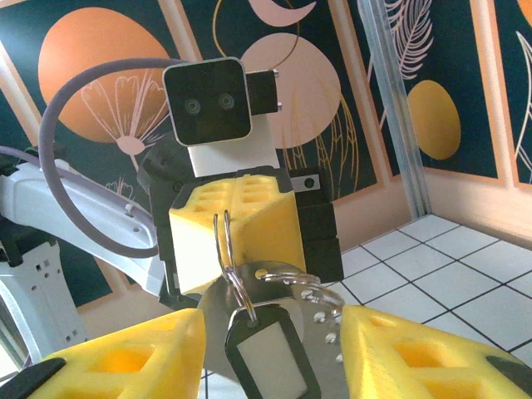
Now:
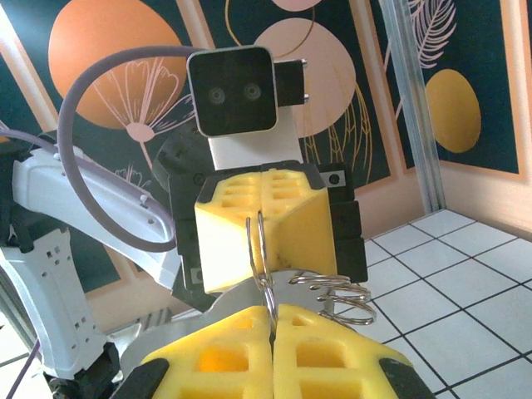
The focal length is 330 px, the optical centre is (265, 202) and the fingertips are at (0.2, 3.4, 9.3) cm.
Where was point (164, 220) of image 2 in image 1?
[149, 228]
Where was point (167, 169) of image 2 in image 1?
[152, 177]
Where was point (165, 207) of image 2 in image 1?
[150, 215]
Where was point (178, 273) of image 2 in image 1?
[163, 279]
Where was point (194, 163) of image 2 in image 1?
[177, 171]
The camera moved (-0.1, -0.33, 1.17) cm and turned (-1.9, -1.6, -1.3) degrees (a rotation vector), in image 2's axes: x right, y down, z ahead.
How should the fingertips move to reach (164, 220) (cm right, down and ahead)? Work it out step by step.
Same point in image 1: (149, 228)
Lens distortion: small
With the camera's turn undone = (149, 228) rotated by (1.9, 1.6, 1.3) degrees = (159, 214)
Parallax in y = 214 - 220 = -6 px, too small to triangulate
Depth by eye ~ 28.9 cm
Right of the camera = (x - centre x) * depth / focal length = (164 - 265) * 28.9 / 330 = -8.8 cm
Down from the camera = (y - centre y) * depth / focal length = (220 - 202) * 28.9 / 330 = 1.6 cm
From the fingertips = (right, down, depth) - fingertips = (-8.8, 1.6, 28.9) - (0.2, 3.4, 9.3) = (-9.0, -1.8, 19.6) cm
Is that point where the fingertips would close? no
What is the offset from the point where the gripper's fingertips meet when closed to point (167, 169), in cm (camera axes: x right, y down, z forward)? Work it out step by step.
Same point in image 1: (152, 177)
Lens distortion: small
With the camera's turn undone = (152, 177) rotated by (1.9, 1.6, 1.3) degrees = (163, 164)
Parallax in y = 164 - 169 = -5 px, too small to triangulate
Depth by eye ~ 24.6 cm
Right of the camera = (x - centre x) * depth / focal length = (167 - 265) * 24.6 / 330 = -7.3 cm
Down from the camera = (y - centre y) * depth / focal length = (169 - 202) * 24.6 / 330 = -2.5 cm
From the fingertips = (right, down, depth) - fingertips = (-7.3, -2.5, 24.6) - (0.2, 3.4, 9.3) = (-7.5, -5.9, 15.3) cm
Is that point where the fingertips would close? no
